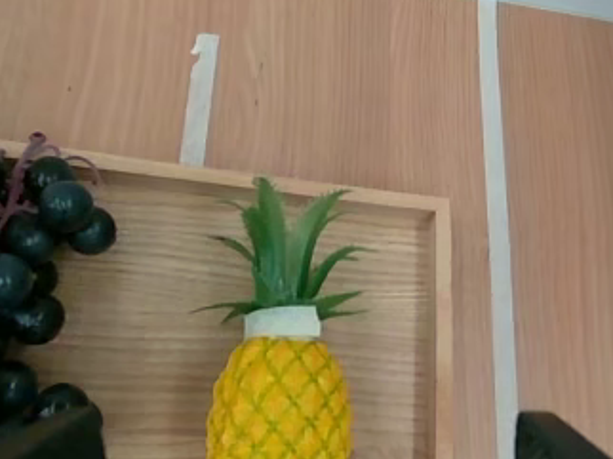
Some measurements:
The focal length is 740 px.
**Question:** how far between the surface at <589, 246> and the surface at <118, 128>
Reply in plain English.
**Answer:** Around 26 centimetres.

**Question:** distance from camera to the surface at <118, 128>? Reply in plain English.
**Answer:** That's 39 centimetres.

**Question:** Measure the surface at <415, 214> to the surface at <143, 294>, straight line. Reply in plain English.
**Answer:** They're about 14 centimetres apart.

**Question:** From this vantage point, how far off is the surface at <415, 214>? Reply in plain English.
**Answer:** Around 37 centimetres.

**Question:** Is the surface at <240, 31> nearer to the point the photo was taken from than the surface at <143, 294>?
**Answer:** No.

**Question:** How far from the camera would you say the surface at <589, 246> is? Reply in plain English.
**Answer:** Roughly 40 centimetres from the viewpoint.

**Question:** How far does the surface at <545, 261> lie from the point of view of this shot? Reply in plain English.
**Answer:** Close to 39 centimetres.

